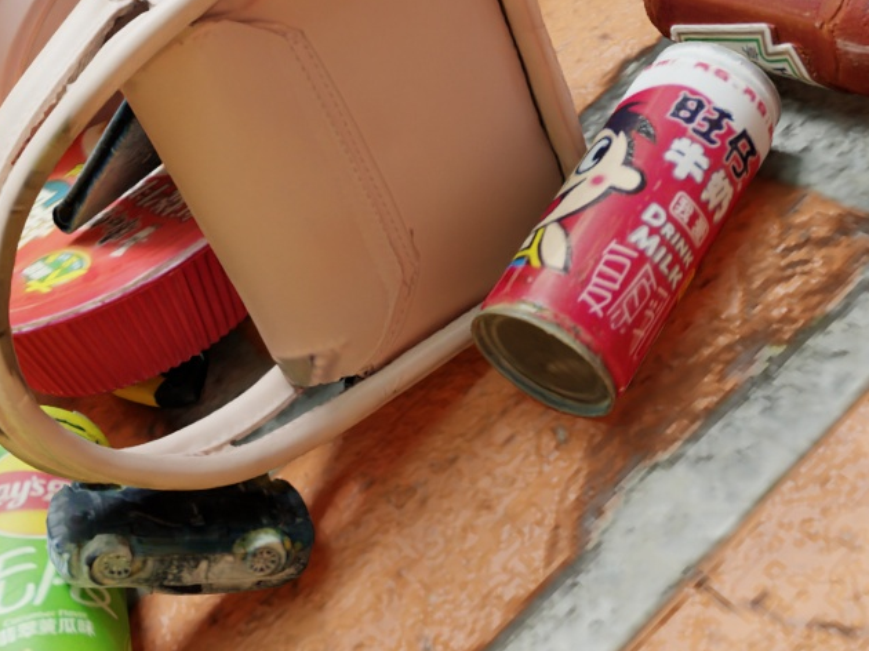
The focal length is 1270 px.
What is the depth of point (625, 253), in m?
0.410
